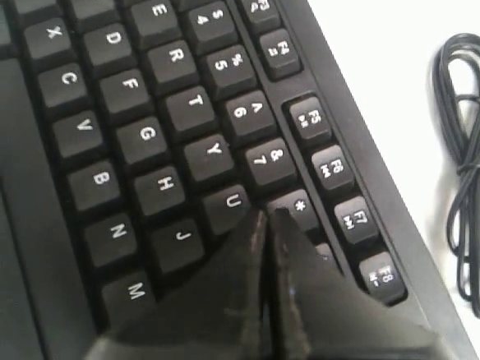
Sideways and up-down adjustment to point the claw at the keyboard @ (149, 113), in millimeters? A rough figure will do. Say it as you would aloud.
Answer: Forty-one millimetres to the left and thirty-four millimetres up.
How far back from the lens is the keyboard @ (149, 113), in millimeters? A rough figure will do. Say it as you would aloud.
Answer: One hundred forty-four millimetres.
